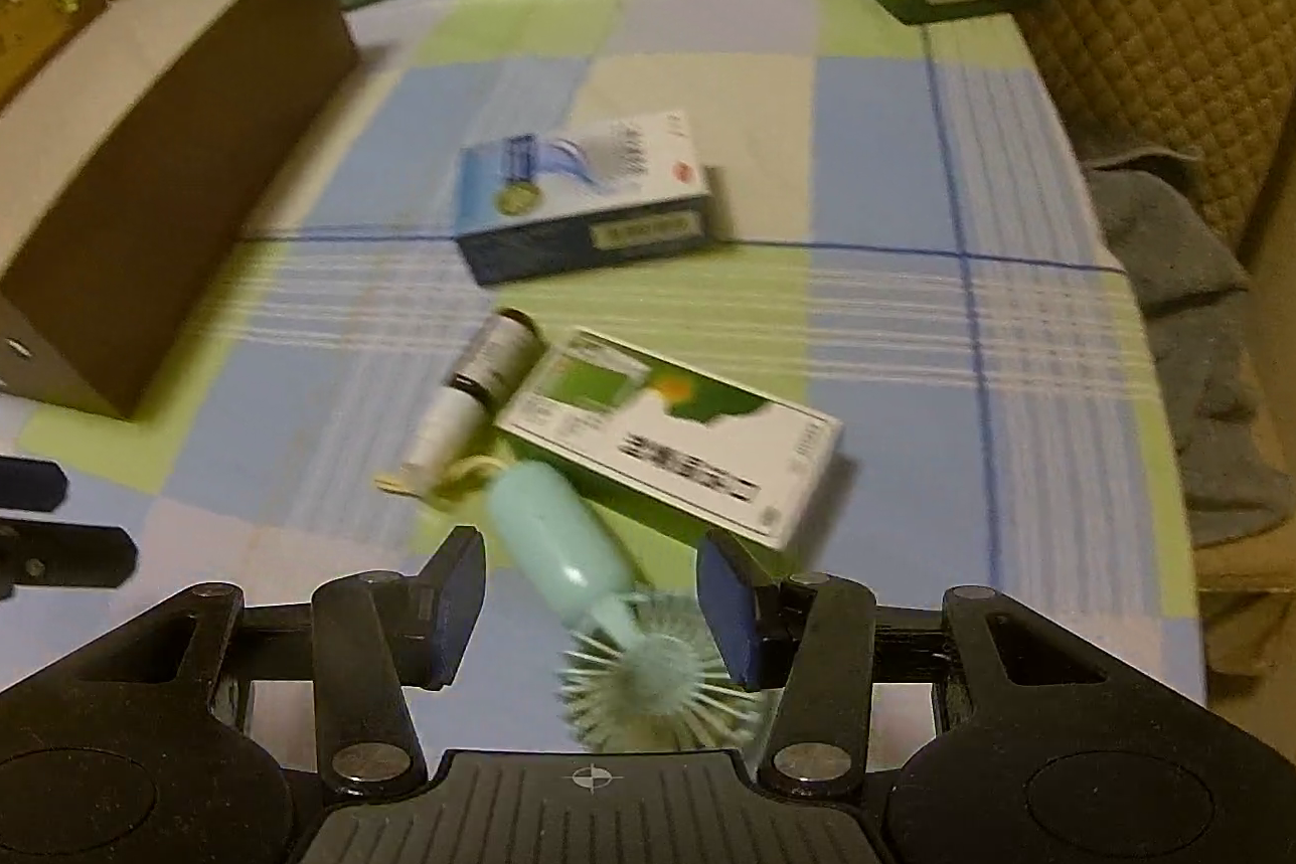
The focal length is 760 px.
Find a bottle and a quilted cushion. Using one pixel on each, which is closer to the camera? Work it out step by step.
Bottle: pixel (505, 347), depth ≈ 31.8 cm
Quilted cushion: pixel (1204, 61), depth ≈ 51.5 cm
Depths: 31.8 < 51.5
Closer to the camera: bottle
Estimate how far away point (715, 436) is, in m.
0.264
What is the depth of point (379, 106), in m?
0.496
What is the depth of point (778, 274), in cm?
34.5
